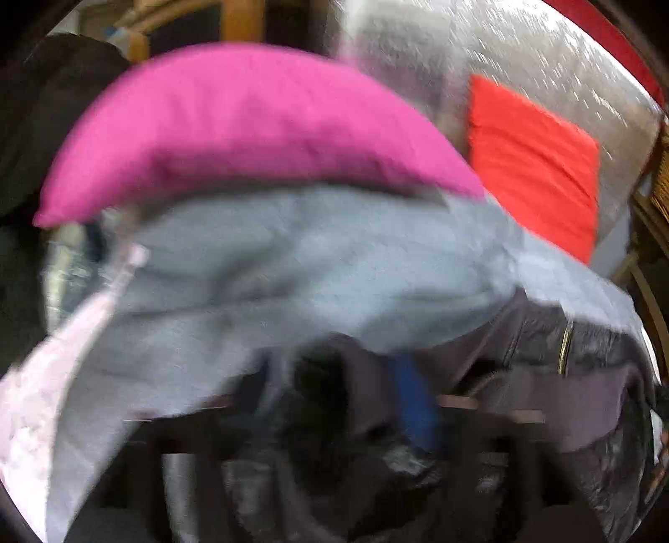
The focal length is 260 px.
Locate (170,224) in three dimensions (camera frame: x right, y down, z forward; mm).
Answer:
(-166, -64, 223)

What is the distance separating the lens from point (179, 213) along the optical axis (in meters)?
0.22

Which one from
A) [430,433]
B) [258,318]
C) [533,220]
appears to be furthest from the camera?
[533,220]

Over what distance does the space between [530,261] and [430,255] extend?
0.21 metres

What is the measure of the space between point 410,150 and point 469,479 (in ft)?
0.64

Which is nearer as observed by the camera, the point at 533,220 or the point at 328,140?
the point at 328,140

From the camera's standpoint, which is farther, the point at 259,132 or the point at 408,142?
the point at 408,142

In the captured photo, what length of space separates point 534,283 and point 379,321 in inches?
9.51

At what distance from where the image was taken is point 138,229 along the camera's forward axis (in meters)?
0.22

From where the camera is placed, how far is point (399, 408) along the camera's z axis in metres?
0.07

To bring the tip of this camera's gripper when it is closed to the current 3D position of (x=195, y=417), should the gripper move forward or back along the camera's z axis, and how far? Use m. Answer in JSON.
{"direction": "back", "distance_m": 0.070}

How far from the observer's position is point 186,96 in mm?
110

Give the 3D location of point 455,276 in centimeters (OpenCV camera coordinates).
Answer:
(12.1, -1.0, 23.4)

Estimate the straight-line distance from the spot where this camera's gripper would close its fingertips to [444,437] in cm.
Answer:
8.0

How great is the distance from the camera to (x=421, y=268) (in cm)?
23.0

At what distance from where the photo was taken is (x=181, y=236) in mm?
225

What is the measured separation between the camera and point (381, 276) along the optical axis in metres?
0.23

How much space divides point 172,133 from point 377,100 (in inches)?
5.96

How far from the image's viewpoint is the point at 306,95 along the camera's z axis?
0.449ft

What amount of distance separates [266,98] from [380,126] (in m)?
0.08

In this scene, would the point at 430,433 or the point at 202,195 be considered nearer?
the point at 430,433

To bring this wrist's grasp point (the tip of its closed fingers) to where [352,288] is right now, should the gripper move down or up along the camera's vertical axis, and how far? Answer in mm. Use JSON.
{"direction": "up", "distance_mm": 33}

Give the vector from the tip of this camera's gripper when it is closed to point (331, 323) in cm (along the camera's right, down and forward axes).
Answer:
(0.0, -0.4, 8.4)

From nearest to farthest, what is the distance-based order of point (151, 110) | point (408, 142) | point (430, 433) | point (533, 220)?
point (430, 433) < point (151, 110) < point (408, 142) < point (533, 220)

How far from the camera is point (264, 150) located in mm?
145

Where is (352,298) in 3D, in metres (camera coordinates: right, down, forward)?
(0.018, 0.010, 0.226)

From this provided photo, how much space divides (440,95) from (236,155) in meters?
0.54
